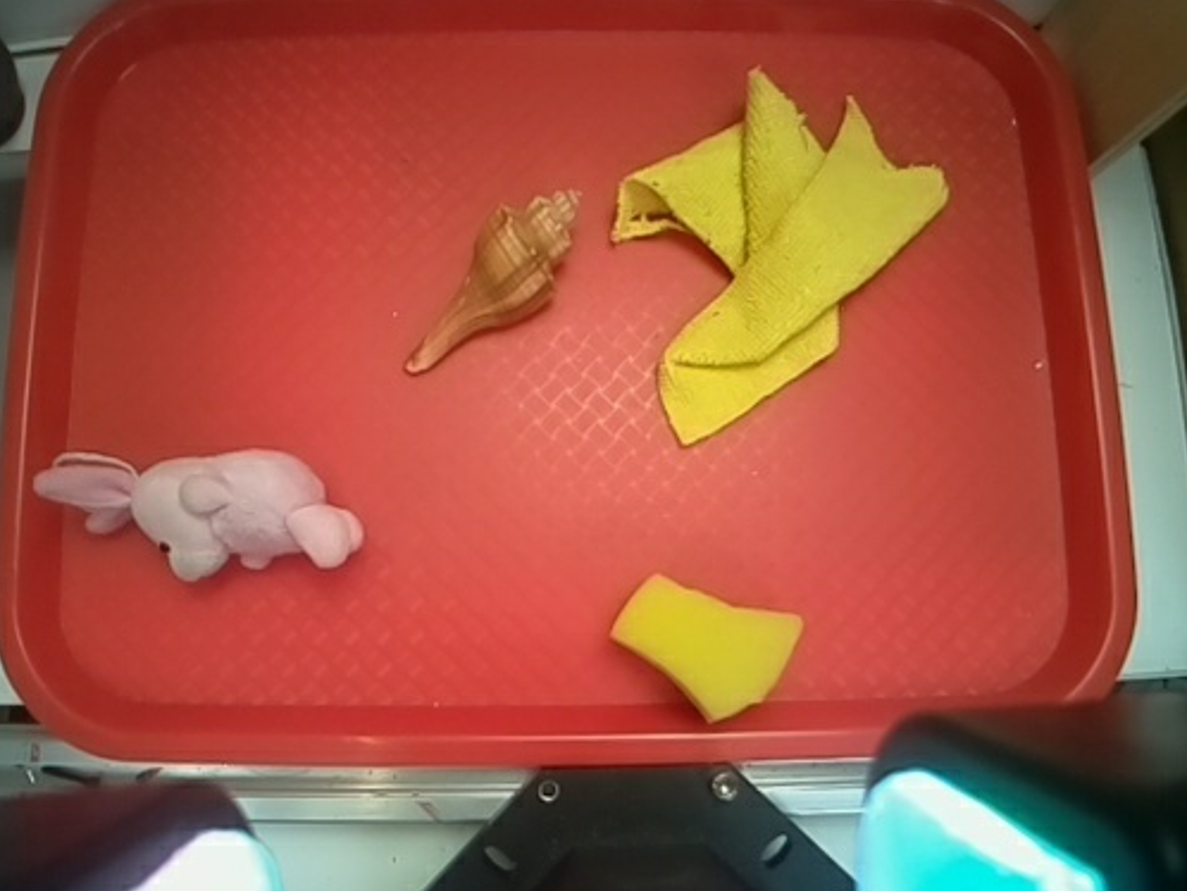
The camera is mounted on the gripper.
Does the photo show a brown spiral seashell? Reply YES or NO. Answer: YES
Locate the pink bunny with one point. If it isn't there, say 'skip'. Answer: (208,506)
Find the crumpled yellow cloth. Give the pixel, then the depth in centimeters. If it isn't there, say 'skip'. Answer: (780,239), 28 cm
